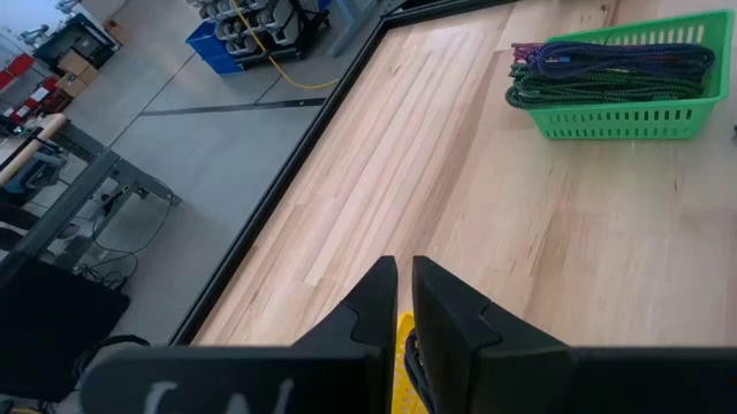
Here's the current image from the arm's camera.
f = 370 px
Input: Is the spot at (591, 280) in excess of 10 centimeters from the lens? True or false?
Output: True
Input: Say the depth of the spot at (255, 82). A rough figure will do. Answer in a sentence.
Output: The distance between the lens and the spot at (255, 82) is 325 centimeters.
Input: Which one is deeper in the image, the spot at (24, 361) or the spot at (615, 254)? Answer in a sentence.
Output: Of the spot at (615, 254) and the spot at (24, 361), the one farther from the camera is the spot at (24, 361).
